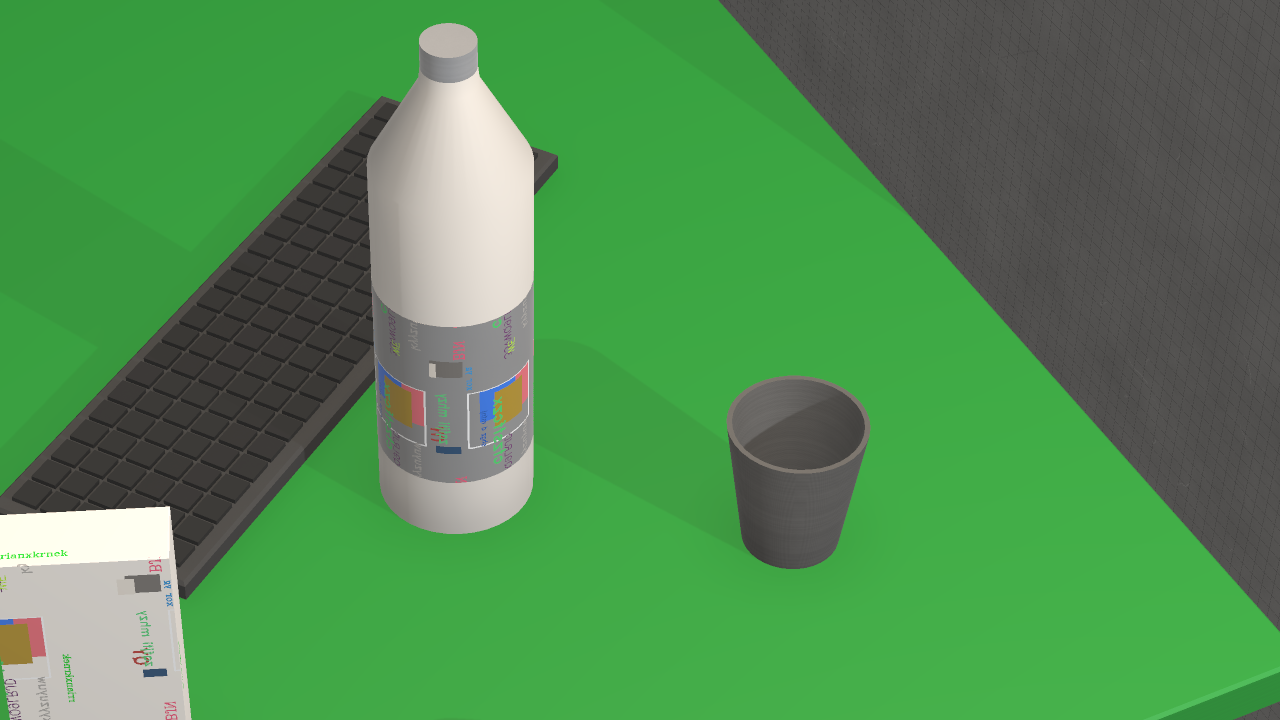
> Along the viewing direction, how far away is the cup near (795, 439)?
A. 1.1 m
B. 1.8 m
B
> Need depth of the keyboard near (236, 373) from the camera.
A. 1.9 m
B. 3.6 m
A
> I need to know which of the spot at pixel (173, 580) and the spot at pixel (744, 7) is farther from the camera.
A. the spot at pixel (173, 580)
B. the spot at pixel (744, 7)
B
